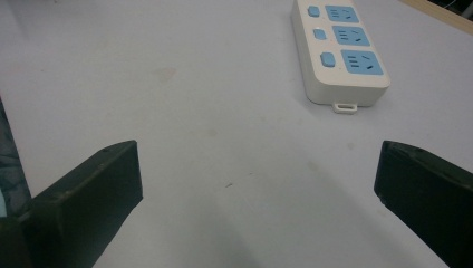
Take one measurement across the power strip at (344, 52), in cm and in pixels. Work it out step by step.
Actual size ≈ 7.4 cm
Endpoints: (301, 61), (374, 47)
Size in the image = √((374 - 301)² + (61 - 47)²) = 74 px
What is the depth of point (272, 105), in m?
0.233
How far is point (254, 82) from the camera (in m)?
0.249
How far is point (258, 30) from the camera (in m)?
0.300
